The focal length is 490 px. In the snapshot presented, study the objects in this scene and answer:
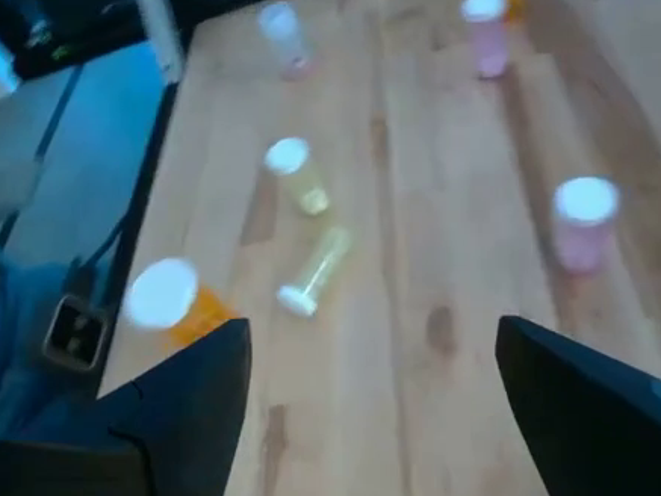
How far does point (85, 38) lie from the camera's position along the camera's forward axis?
658 mm

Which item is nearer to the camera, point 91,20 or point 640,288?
point 640,288

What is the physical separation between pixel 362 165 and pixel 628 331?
0.217 m

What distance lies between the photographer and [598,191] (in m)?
0.240

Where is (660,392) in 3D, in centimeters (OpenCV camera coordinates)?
(4.7, 2.1, 6.9)

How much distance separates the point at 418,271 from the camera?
32.2 centimetres

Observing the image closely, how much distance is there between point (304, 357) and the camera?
31.7cm

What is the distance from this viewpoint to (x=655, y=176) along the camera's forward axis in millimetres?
301

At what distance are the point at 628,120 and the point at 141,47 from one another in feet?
1.828

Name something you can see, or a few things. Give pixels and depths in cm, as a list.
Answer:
- yellow-green bottle (319, 268): 33.5 cm

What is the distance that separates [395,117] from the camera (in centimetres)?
40.5

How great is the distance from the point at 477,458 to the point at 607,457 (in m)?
0.204

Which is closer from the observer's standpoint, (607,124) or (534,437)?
(534,437)

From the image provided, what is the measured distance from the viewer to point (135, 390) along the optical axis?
0.071 metres

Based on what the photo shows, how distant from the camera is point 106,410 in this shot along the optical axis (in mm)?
65

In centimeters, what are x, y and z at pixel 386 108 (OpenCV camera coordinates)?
(4.7, -11.8, 41.4)

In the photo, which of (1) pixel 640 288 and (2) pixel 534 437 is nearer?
(2) pixel 534 437

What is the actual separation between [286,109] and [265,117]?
0.85 inches
